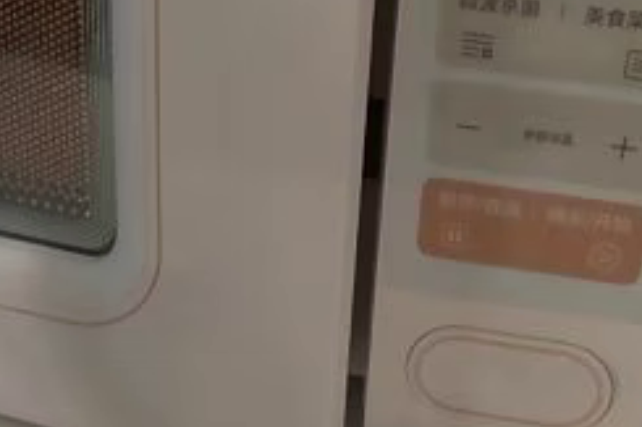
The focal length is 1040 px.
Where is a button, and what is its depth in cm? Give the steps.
Position in the image: (486, 375)
Opposite edges: (411, 365), (613, 394)
Apparent size = √((613 - 411)² + (394 - 365)²) = 204 px
True size ≈ 5.7 cm
Depth = focal length · true size / apparent size = 1040 · 5.7 / 204 = 29.1 cm
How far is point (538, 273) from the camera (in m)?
0.275
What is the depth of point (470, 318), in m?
0.285
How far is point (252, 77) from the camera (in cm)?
23.8
